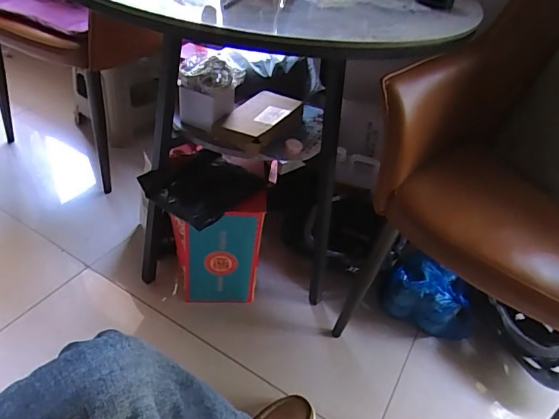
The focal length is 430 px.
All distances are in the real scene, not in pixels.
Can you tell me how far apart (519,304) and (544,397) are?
0.423 metres

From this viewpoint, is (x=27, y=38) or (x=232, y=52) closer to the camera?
(x=232, y=52)

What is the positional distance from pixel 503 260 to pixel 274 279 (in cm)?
59.1

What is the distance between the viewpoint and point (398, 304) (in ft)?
3.400

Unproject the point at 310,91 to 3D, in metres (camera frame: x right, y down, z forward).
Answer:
(0.068, -0.258, 0.951)

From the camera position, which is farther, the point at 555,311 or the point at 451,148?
the point at 451,148

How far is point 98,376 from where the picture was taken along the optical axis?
0.372 m

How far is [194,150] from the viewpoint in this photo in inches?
40.70

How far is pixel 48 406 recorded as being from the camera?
354 mm

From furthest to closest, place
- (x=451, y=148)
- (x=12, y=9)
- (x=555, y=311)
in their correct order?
(x=12, y=9) → (x=451, y=148) → (x=555, y=311)

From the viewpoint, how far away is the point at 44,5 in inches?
40.59

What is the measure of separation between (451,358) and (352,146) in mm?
590

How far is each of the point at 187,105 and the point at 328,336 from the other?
599 millimetres

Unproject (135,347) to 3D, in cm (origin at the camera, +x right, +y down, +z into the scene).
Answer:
(-13.6, 13.1, 40.9)

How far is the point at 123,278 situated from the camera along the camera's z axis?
1.083 metres

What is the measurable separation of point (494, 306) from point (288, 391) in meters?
0.503

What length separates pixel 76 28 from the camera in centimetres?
103.2

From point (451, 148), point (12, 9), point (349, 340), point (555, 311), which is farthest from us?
point (12, 9)

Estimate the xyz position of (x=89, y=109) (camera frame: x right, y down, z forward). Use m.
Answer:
(-0.645, -0.338, 1.470)

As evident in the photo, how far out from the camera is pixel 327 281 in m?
1.083

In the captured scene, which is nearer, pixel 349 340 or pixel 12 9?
pixel 349 340

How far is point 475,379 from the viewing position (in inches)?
38.59

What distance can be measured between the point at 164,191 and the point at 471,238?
0.568 m
